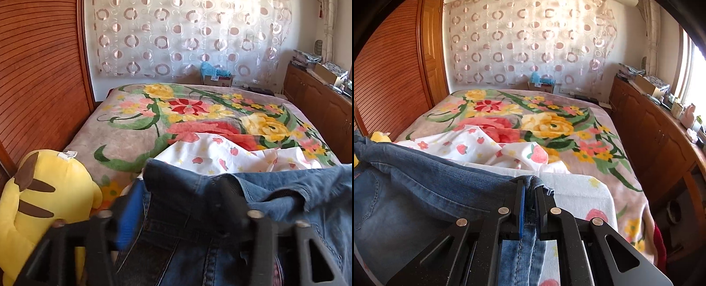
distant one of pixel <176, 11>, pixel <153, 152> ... Pixel <176, 11>.
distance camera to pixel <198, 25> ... 141.9 cm.
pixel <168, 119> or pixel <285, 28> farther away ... Pixel <285, 28>.
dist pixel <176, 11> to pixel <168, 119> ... 132.8 cm.
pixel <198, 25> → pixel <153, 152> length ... 153.3 cm.
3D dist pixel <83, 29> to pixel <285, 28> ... 205.4 cm.
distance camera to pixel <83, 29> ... 66.5 cm.
